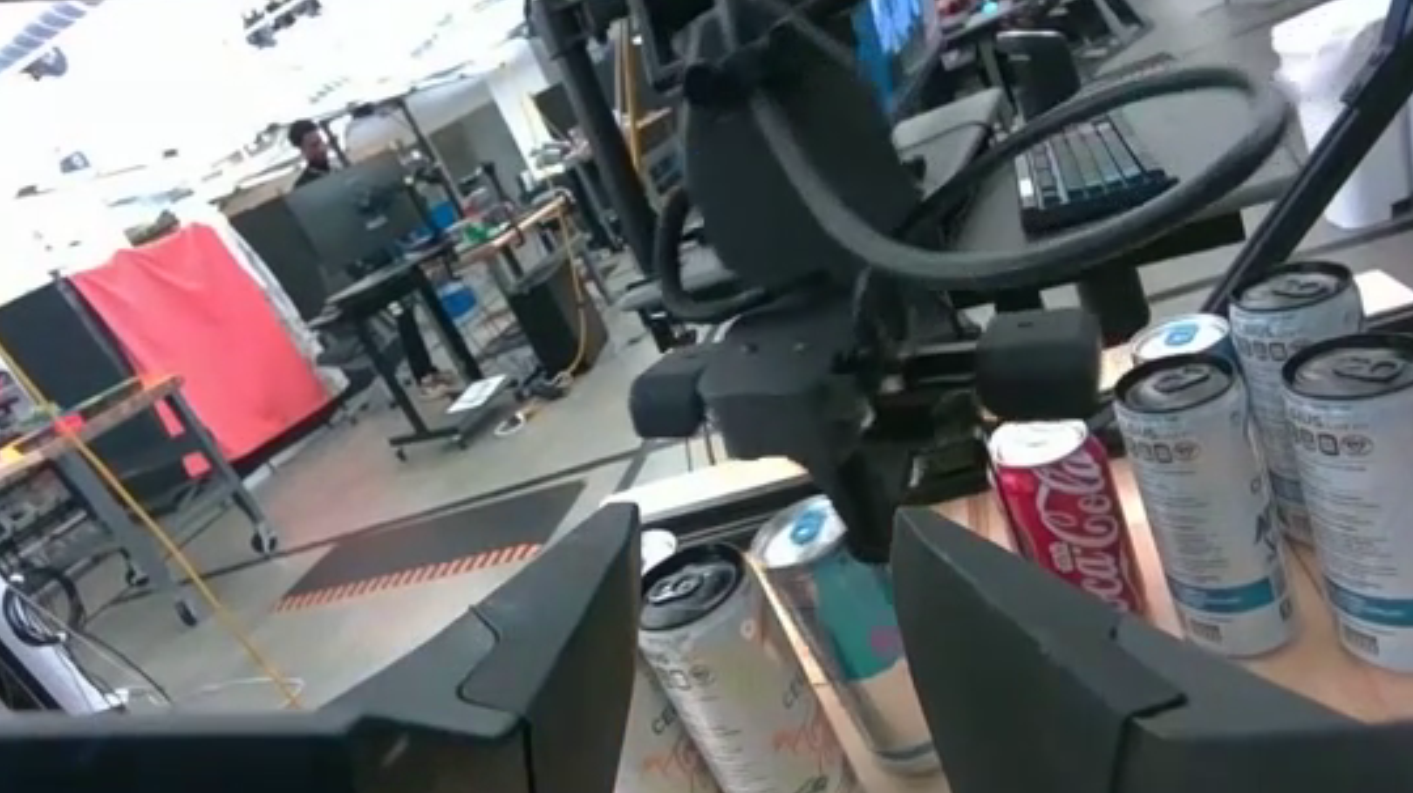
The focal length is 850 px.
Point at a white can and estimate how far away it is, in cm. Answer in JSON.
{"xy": [715, 645], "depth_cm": 33.0}
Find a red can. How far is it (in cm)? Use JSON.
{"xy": [1053, 475], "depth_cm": 45.2}
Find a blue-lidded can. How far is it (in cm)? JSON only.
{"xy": [830, 592], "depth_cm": 37.8}
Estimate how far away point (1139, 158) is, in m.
0.937
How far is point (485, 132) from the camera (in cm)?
531.7
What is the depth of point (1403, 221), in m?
2.452
